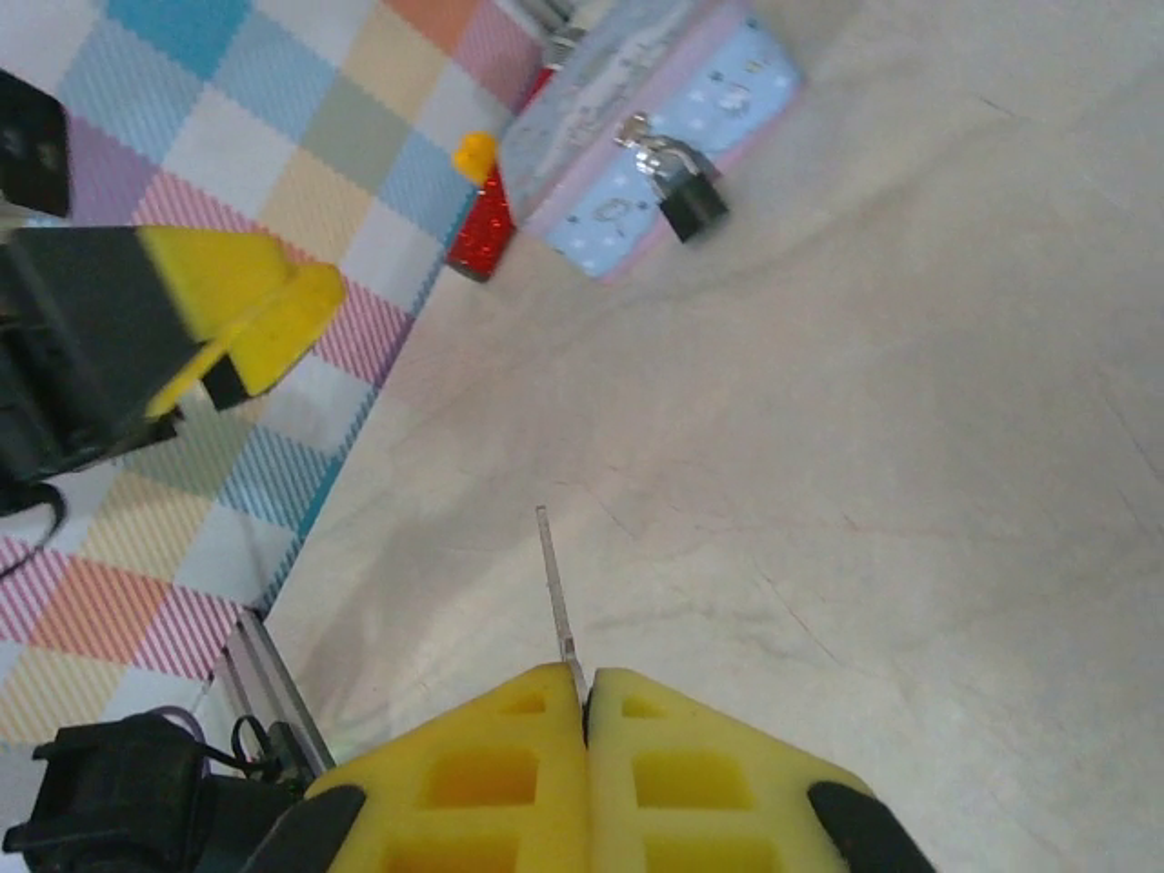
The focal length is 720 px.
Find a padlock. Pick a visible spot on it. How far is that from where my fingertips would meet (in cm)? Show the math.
Where the fingertips would meet: pixel (584, 708), depth ~ 9.3 cm
Padlock: pixel (693, 204), depth ~ 39.7 cm
Forward = object depth - fingertip depth = 39.7 - 9.3 = 30.4 cm
Right of the fingertips ~ 6.5 cm
Down from the fingertips ~ -16.5 cm
Straight-line distance = sqrt(forward**2 + right**2 + down**2) = sqrt(30.4**2 + 6.5**2 + (-16.5)**2) = 35.2 cm
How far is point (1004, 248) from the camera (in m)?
0.268
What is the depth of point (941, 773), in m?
0.211
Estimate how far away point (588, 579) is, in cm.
36.4
